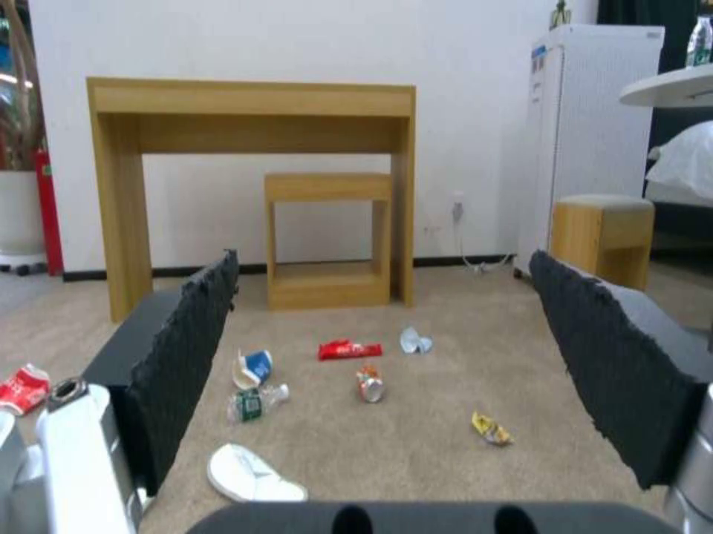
In the real scene, point <40, 120> and point <38, 252> are separated by 63 cm, point to point.
In camera coordinates, point <673, 178> has a depth of 227 cm.
The distance of point <321, 85> from point <522, 35> is about 149 cm.
